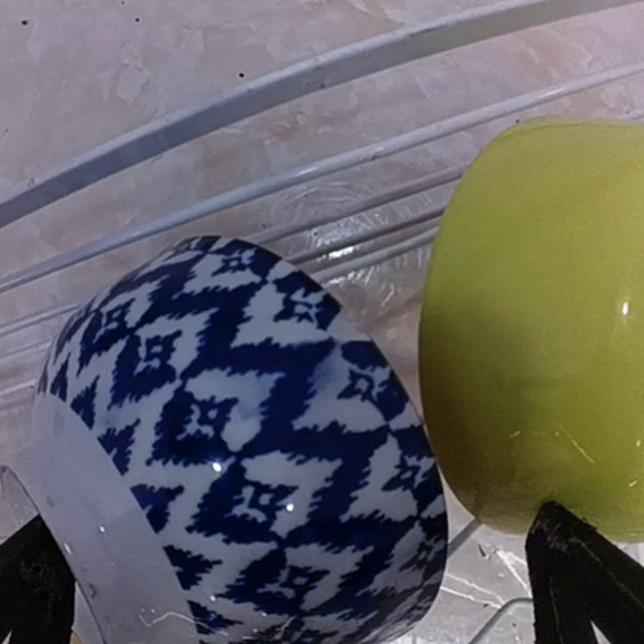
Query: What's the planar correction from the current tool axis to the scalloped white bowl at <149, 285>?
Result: I can't find the scalloped white bowl in this picture.
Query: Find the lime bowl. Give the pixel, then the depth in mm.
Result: <599, 320>, 81 millimeters
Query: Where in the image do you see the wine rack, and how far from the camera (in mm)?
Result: I can't spot any wine rack.
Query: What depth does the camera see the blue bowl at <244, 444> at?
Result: 82 millimeters.
